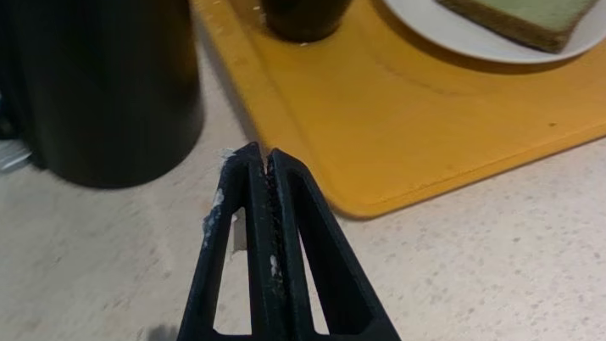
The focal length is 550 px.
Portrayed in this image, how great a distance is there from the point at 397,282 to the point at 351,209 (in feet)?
0.18

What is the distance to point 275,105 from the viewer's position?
39.8 centimetres

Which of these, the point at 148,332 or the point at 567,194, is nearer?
the point at 148,332

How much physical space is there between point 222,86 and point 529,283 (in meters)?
0.25

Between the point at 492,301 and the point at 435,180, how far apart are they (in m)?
0.09

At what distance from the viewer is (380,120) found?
0.42 meters

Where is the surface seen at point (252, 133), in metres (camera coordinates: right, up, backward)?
(-0.037, 0.026, -0.399)

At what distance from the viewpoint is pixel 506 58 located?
1.466 feet

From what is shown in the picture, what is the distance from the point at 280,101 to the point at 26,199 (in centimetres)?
18.9

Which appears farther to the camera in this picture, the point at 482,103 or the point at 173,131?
the point at 482,103

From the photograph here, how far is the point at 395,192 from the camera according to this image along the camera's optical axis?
1.269 ft

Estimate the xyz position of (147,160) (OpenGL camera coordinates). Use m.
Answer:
(-0.100, 0.006, -0.345)

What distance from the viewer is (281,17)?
42.8 centimetres

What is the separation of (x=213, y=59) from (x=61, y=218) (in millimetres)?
173

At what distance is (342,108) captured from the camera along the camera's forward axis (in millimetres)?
423

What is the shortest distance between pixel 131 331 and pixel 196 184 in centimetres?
10.7

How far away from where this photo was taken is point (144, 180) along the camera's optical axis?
14.12 inches

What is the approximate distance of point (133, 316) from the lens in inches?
12.33

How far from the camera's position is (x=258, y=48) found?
0.44 metres

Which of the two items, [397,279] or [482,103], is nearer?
[397,279]

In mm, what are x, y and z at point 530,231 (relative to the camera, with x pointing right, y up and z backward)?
(146, -41, -386)
